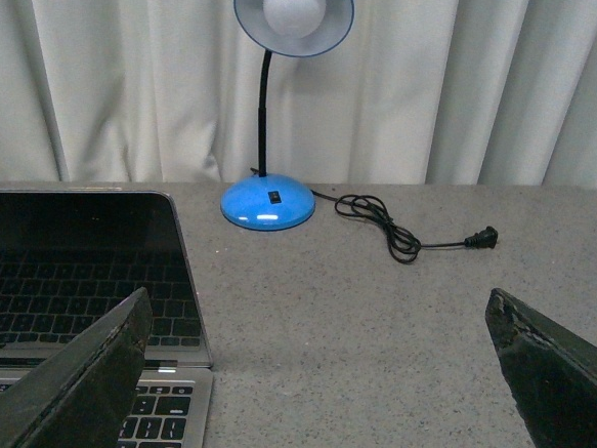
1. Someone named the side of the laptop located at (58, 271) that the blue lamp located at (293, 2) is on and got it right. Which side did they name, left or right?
right
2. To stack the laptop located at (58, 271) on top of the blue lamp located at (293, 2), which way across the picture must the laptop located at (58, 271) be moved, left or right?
right
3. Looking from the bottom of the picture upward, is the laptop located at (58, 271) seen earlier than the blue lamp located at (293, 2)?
yes
